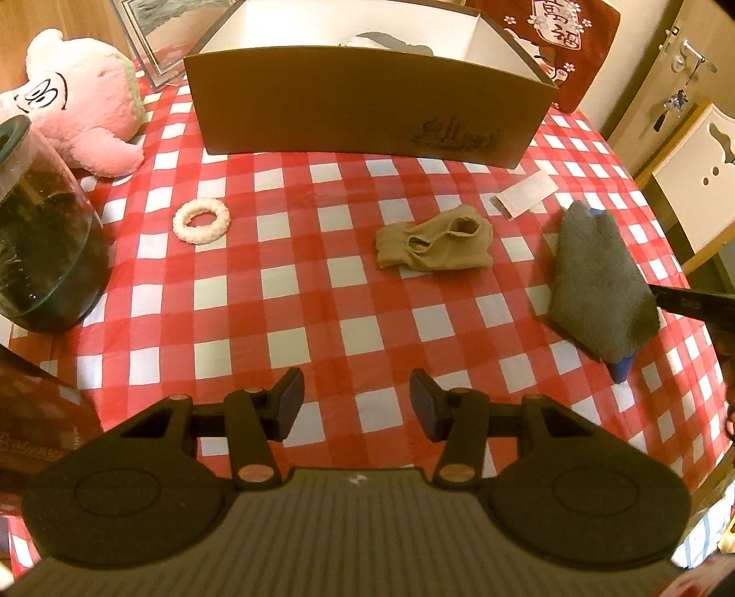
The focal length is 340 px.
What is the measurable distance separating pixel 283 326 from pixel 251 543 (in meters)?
0.201

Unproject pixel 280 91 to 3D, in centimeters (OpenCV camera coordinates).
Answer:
(-6.6, -17.2, 25.3)

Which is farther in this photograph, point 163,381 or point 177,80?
point 177,80

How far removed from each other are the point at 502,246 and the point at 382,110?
0.539 ft

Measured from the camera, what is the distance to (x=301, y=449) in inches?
7.82

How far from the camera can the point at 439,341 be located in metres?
0.243

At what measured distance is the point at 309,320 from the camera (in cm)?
24.3

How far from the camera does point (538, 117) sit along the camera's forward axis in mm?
272

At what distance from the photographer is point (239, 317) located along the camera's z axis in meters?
0.238

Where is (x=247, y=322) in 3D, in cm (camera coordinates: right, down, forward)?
(-7.8, 2.2, 23.7)

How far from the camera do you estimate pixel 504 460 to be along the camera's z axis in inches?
7.89

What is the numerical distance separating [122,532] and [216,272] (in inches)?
9.26

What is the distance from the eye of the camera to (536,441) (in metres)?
0.065

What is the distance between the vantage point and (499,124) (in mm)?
284

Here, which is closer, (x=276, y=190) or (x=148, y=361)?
(x=148, y=361)

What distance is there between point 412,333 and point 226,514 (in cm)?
20.8

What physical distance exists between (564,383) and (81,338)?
0.394m

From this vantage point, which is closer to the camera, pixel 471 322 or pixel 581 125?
pixel 471 322

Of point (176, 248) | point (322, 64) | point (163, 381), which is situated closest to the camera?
point (163, 381)

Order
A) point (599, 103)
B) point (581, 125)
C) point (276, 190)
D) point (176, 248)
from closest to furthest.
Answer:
point (176, 248), point (276, 190), point (581, 125), point (599, 103)

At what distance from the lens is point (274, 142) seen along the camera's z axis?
0.305m

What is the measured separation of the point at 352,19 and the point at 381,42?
0.069m

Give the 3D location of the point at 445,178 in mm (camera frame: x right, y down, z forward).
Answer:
(89, -113, 321)
